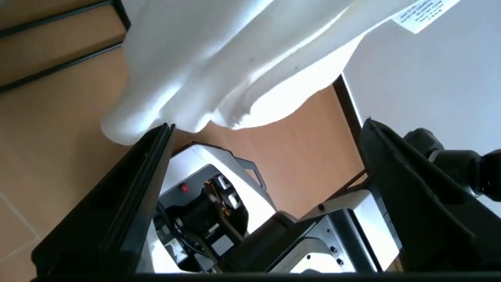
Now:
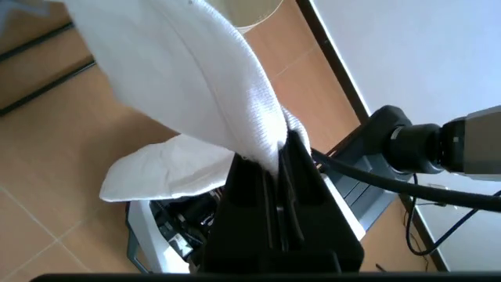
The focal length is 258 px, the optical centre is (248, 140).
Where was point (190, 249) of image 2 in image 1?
[185, 256]
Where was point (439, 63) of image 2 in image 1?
[439, 96]
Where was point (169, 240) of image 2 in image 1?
[165, 245]
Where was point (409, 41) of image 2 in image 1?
[414, 71]
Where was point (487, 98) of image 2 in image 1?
[480, 133]
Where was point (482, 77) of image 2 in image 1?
[478, 114]
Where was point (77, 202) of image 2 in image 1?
[66, 197]
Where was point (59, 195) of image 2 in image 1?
[48, 188]
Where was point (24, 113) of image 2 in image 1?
[20, 96]
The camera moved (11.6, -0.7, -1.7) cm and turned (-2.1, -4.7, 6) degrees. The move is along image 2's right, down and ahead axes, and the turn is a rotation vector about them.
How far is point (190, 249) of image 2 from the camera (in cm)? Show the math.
In image 1: (185, 256)
Lens distortion: small
Without the rotation = (185, 256) rotated by (2.1, 4.7, -6) degrees = (219, 248)
Shift in x = 219 - 190 = 29 px
Pixels from centre = 219 - 248 = -29 px
Depth = (focal length × move right - pixels from centre × move ahead) / shift = (258 × 11.6 - (-29) × (-1.7)) / 29 = (2992.8 - 49.3) / 29 = 2943.5 / 29 = 101.5 cm
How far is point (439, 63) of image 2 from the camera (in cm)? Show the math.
In image 1: (439, 96)
Lens distortion: small
Without the rotation = (439, 96) rotated by (2.1, 4.7, -6) degrees = (469, 60)
Shift in x = 469 - 439 = 30 px
Pixels from centre = 469 - 248 = 221 px
Depth = (focal length × move right - pixels from centre × move ahead) / shift = (258 × 11.6 - 221 × (-1.7)) / 30 = (2992.8 - (-375.7)) / 30 = 3368.5 / 30 = 112.3 cm
